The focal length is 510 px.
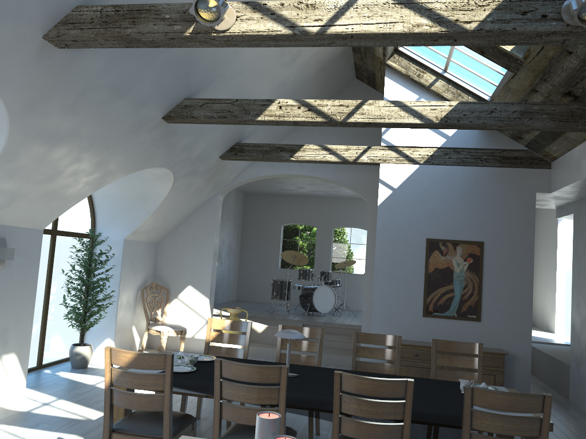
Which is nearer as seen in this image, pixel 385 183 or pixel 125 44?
pixel 125 44

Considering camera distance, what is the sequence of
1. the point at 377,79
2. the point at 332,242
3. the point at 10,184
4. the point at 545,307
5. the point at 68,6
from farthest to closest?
the point at 332,242 → the point at 545,307 → the point at 377,79 → the point at 10,184 → the point at 68,6

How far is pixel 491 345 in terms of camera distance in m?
6.56

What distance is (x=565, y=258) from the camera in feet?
36.0

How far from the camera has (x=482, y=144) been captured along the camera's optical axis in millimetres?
6825

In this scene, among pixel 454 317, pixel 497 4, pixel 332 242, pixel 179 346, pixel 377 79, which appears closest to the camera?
pixel 497 4

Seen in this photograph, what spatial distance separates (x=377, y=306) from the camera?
6.86 meters

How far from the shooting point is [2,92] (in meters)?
3.78

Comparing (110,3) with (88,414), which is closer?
(110,3)

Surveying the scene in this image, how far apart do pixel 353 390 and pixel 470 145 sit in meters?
4.81

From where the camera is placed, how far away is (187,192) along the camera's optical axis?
307 inches

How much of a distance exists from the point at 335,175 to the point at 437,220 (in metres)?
2.15

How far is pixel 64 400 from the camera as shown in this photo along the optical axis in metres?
5.39

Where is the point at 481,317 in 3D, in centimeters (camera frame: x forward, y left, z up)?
(662, -246, -128)

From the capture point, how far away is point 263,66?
6.07 m

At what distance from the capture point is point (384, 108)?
16.8 feet

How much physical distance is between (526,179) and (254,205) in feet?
27.4

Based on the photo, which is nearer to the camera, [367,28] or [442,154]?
[367,28]

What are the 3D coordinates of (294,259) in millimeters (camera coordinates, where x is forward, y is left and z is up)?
(11074, -31, -880)

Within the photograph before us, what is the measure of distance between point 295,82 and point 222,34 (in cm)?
380

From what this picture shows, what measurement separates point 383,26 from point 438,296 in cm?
442

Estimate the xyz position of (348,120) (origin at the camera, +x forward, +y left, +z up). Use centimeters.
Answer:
(517, -57, 101)

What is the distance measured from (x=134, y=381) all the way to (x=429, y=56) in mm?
5554
